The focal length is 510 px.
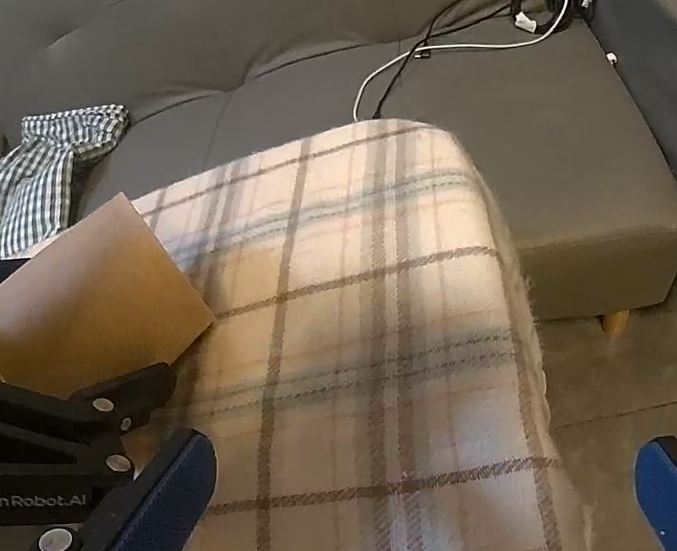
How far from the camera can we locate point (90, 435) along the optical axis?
0.14 metres

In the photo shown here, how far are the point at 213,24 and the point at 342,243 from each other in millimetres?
687

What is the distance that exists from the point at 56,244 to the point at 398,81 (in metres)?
0.56

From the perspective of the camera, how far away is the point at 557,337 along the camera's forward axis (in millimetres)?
668

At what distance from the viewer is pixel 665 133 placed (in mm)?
450

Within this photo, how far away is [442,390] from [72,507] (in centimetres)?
13.2

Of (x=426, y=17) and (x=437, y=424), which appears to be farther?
(x=426, y=17)

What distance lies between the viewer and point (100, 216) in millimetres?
192

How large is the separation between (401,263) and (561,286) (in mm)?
353

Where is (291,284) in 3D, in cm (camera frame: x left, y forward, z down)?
(2.2, 23.1, 0.4)

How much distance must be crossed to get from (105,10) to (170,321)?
809 millimetres

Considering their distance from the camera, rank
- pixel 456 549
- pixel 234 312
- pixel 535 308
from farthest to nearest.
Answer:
pixel 535 308, pixel 234 312, pixel 456 549

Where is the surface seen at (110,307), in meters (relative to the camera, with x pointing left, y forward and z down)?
(0.089, 0.181, 0.012)

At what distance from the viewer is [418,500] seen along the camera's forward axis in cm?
15.6

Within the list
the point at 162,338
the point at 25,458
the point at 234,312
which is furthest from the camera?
the point at 234,312

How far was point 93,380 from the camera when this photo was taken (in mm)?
177

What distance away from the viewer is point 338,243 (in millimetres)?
235

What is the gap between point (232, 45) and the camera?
30.41 inches

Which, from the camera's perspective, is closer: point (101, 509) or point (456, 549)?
point (101, 509)

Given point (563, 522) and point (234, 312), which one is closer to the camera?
point (563, 522)

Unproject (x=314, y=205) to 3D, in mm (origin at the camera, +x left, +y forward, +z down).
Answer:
(13, 257, -36)

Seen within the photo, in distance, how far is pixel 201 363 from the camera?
0.734ft

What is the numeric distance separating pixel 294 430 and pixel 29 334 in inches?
4.36
